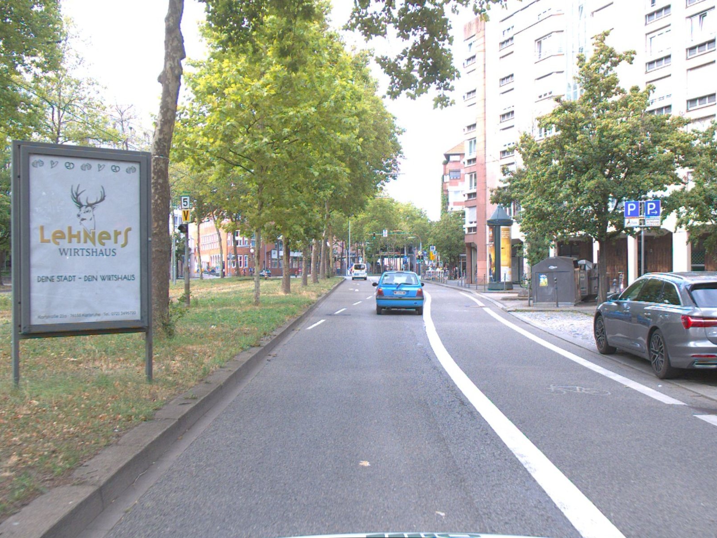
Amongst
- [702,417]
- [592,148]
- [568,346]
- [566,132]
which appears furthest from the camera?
[566,132]

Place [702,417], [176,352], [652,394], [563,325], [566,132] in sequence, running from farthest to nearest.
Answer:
[566,132]
[563,325]
[176,352]
[652,394]
[702,417]

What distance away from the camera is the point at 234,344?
39.5 ft

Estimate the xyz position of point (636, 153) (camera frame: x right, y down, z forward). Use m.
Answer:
(10.54, -4.17, 27.04)

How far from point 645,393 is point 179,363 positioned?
6.09 m

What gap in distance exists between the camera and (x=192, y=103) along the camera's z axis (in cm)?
2337

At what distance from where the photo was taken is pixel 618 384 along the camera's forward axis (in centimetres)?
968

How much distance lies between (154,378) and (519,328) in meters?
12.1

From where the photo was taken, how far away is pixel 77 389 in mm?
7592

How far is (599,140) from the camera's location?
24162mm

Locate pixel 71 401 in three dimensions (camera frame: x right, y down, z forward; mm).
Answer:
(-2769, 1224, 7118)

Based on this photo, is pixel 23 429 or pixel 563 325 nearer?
pixel 23 429

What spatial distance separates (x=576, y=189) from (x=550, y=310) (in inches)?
164

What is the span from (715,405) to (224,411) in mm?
5586

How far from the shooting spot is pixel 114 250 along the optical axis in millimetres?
8169

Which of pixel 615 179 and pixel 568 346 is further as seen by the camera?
pixel 615 179

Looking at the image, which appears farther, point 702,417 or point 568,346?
point 568,346

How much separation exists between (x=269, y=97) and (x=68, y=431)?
54.5 ft

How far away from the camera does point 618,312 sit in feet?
40.8

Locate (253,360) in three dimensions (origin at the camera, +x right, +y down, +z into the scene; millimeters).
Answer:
(-1577, 1311, 10942)

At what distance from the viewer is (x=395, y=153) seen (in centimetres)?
5465

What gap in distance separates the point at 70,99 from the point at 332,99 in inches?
877

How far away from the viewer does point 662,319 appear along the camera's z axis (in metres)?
10.3
